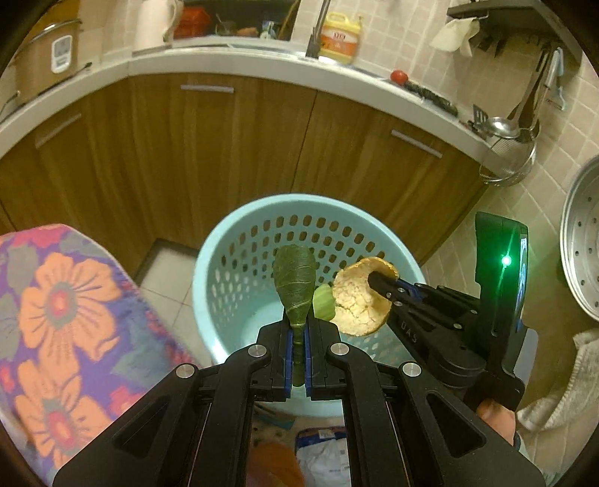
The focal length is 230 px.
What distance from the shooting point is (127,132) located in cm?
47.9

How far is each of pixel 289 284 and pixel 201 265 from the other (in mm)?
140

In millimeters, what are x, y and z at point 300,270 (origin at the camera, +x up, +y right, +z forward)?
(-12, 0, 116)

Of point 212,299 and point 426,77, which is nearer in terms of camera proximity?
point 212,299

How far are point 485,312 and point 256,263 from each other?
1.006 ft

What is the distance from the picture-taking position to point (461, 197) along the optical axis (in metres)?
0.518

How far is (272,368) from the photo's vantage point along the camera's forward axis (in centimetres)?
7.4

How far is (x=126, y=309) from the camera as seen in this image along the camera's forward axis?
0.421 ft

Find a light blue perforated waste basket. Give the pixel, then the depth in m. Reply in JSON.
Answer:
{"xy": [225, 270], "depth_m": 0.267}

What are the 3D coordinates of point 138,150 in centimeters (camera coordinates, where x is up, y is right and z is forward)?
(30.9, -51.2, 55.2)

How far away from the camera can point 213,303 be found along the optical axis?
8.38 inches

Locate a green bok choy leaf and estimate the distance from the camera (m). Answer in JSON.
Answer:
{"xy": [294, 285], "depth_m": 0.111}

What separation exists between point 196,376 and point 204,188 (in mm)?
674

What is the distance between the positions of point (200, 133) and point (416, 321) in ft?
1.998

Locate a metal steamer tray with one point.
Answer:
(584, 240)

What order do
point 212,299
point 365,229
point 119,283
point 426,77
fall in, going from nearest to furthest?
1. point 119,283
2. point 212,299
3. point 365,229
4. point 426,77

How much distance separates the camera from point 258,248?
332mm

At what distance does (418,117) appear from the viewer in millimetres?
386

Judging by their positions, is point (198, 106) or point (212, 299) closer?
point (212, 299)

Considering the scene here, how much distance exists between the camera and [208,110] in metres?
0.456
